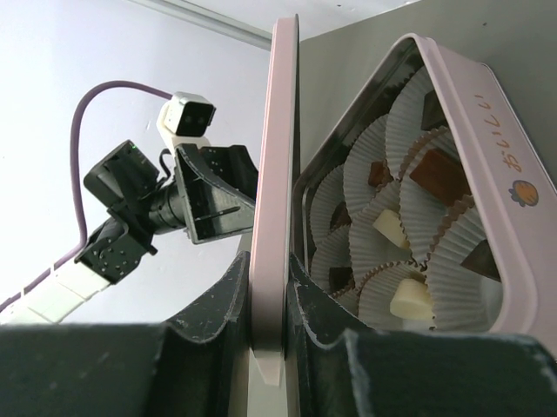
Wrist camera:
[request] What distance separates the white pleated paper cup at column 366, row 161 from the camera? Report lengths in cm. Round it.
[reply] Close to 29 cm.
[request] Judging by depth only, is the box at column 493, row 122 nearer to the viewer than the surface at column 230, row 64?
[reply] yes
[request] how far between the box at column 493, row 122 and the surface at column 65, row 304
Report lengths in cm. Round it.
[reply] Looks like 50 cm.
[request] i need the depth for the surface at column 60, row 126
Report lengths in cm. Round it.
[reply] The surface at column 60, row 126 sits about 69 cm away.
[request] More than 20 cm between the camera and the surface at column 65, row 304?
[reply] yes
